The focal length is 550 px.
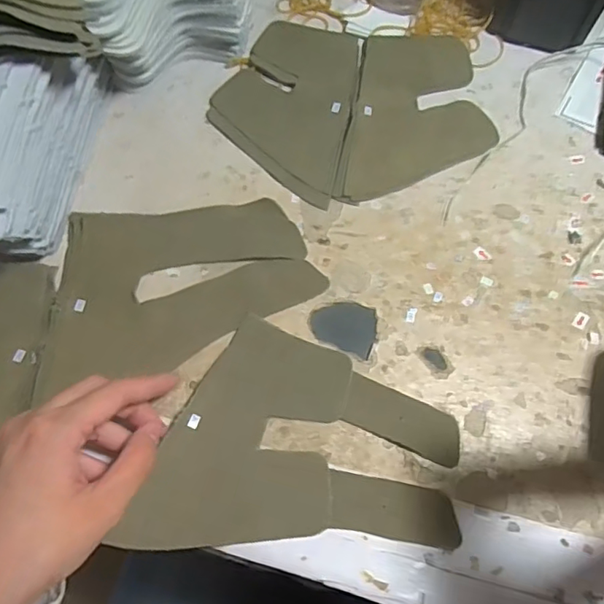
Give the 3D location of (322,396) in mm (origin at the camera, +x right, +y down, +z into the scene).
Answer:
(12, 57, 329)

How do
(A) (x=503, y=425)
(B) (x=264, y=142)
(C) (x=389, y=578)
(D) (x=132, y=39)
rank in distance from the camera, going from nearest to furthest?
(C) (x=389, y=578), (A) (x=503, y=425), (D) (x=132, y=39), (B) (x=264, y=142)

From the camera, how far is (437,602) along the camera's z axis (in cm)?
28.6

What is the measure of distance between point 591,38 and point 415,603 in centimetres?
44.2

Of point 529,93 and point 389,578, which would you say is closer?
point 389,578

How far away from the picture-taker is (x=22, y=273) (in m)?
0.358

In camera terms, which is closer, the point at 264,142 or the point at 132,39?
the point at 132,39

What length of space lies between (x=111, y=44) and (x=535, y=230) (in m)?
0.305

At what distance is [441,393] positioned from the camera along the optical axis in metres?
0.330

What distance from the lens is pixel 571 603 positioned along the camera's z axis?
283mm

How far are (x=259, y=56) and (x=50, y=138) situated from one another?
0.182 meters

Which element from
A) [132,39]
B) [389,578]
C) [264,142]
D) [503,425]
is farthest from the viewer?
[264,142]

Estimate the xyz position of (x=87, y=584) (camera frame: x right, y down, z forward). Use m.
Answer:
(-0.205, 0.270, 0.523)

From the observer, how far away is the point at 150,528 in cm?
29.0

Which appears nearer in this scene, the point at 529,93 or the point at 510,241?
the point at 510,241

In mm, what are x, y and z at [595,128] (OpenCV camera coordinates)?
(218, -128, 406)

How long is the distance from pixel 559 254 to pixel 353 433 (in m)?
0.186

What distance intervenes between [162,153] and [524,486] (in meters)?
0.326

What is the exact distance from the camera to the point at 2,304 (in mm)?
348

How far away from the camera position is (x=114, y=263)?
359mm

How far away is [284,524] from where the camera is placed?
0.299 m

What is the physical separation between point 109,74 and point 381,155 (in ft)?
0.703

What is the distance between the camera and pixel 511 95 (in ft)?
1.382
